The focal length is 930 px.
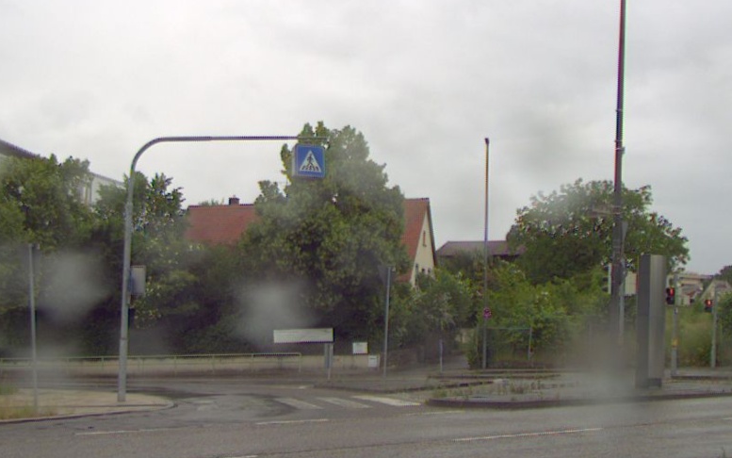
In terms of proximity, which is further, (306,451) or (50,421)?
(50,421)

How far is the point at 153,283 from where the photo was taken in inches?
1775

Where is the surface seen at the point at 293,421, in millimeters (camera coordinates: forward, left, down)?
(13144, 1051, 2652)

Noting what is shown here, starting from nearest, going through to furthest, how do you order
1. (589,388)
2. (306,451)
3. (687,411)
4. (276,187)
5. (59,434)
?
(306,451)
(59,434)
(687,411)
(589,388)
(276,187)

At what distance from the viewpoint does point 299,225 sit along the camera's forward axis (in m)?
42.4

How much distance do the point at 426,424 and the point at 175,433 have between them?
11.9 feet

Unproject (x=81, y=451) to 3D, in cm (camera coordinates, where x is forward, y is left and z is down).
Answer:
(951, 305, 229)

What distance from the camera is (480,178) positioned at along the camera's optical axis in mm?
44191

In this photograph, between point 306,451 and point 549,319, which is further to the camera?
point 549,319

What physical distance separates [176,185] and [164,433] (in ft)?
187

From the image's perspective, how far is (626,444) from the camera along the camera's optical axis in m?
11.3

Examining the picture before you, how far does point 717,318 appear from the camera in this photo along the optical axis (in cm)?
4246

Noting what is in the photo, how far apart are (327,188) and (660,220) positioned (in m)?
43.1

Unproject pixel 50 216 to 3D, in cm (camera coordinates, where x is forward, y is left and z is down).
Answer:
(4856, 1705, -75)

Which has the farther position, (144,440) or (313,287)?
(313,287)

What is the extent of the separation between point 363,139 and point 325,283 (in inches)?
284

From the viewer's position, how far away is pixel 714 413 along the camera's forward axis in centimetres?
1545

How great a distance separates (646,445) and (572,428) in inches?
79.7

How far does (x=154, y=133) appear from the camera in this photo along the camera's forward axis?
75.6 ft

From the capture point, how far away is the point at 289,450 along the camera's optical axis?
1006 centimetres

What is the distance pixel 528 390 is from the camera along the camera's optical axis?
59.9ft

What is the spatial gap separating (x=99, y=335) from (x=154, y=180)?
68.2 ft

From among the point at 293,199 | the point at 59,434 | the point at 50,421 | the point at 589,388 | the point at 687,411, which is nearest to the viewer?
the point at 59,434
